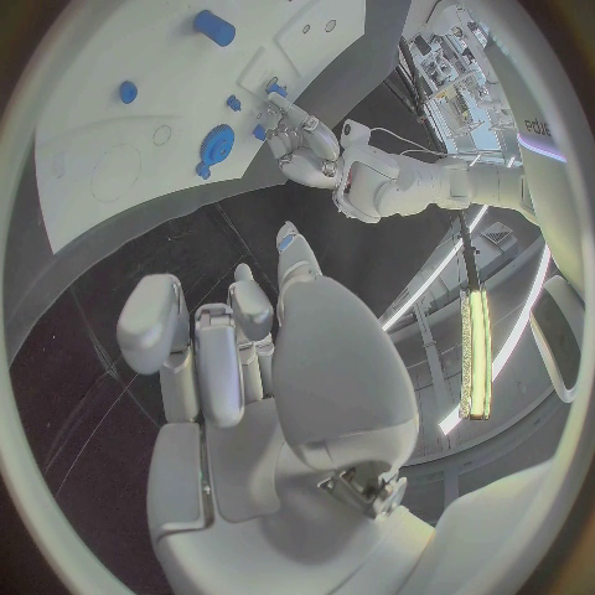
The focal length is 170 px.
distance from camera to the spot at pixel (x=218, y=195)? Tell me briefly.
36 centimetres from the camera.

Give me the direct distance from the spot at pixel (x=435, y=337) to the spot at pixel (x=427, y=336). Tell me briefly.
Estimated: 42 centimetres.

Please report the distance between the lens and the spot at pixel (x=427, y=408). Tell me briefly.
That's 202 centimetres.

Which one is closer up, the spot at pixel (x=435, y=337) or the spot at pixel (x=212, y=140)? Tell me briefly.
The spot at pixel (x=212, y=140) is closer to the camera.

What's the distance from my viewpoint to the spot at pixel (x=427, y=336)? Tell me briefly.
Maybe 213 centimetres.

